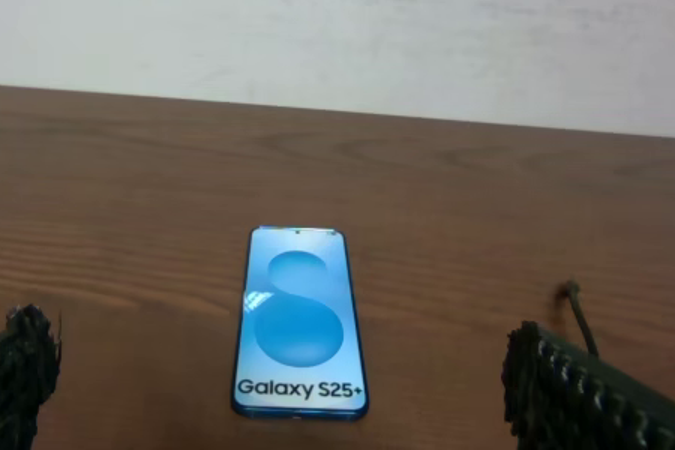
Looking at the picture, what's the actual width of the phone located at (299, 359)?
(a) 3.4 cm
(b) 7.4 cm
(b)
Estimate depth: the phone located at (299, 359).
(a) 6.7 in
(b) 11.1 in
(b)
